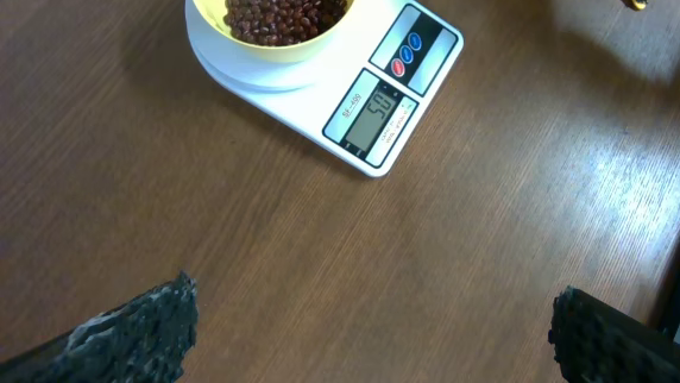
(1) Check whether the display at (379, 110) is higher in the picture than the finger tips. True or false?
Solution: True
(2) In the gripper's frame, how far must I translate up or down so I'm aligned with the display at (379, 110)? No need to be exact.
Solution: Down: 1 inch
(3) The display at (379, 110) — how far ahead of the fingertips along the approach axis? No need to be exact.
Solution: 9 inches
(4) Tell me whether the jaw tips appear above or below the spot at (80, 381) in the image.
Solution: Above
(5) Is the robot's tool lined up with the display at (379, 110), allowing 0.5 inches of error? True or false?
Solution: False
